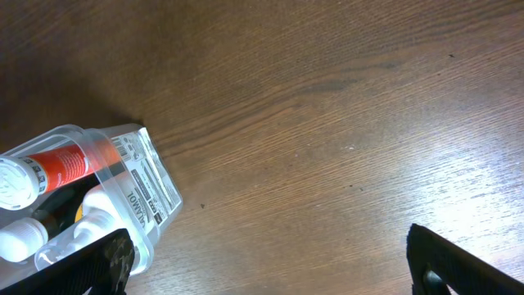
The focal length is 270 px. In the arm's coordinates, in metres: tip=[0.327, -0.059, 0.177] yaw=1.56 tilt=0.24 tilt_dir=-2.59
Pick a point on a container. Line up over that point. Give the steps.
Container: at (117, 147)
Where the gripper would land: (284, 140)
Offset right in the image ≈ -0.144 m
Offset up in the image ≈ 0.001 m
Image right, in the arm's axes = (cos(yaw), sin(yaw)) = (cos(1.56), sin(1.56)) = (0.011, 1.000)
Image up, in the arm's axes = (-sin(yaw), cos(yaw)) = (-1.000, 0.011)
Move = offset right × image right + offset up × image up = -0.144 × (0.011, 1.000) + 0.001 × (-1.000, 0.011) = (-0.003, -0.144) m
Target = tip + move = (0.327, -0.059) + (-0.003, -0.144) = (0.324, -0.203) m
Length of the move = √((-0.003)² + (-0.144)²) = 0.144 m
Lined up already (within 0.02 m)? 0.144 ≥ 0.02, so no
